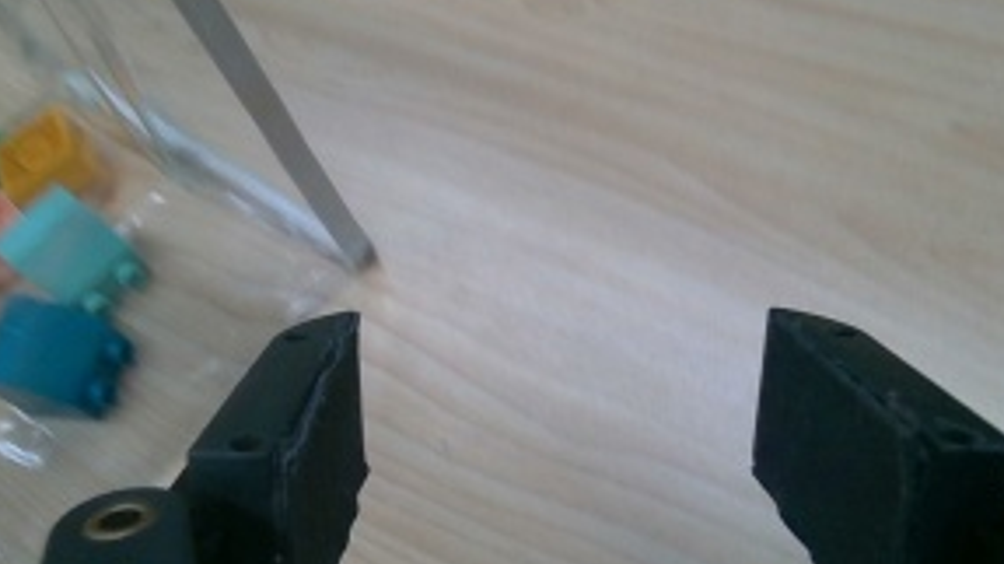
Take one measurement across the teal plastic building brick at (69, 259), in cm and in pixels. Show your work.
Physical size: about 3.0 cm
Edge pixels: (45, 288), (103, 222)
Size in the image = sqrt((103 - 45)^2 + (288 - 222)^2) = 88 px
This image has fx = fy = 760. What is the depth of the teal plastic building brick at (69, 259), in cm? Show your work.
Distance = focal length * physical size / size in the image = 760 * 3.0 / 88 = 25.9 cm
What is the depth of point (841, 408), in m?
0.083
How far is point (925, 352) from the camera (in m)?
0.232
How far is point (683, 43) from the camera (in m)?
0.310
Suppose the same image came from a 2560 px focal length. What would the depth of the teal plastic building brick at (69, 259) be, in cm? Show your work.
Distance = focal length * physical size / size in the image = 2560 * 3.0 / 88 = 87.3 cm
